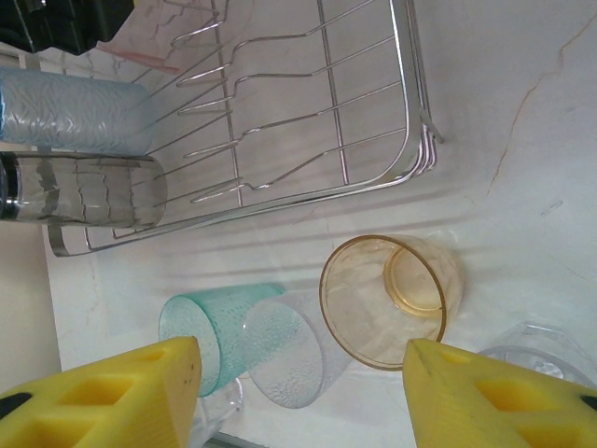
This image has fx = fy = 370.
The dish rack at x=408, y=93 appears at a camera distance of 0.142 m.
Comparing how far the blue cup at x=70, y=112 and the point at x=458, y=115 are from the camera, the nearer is the point at x=458, y=115.
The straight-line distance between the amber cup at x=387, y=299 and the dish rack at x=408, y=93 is 0.165 m.
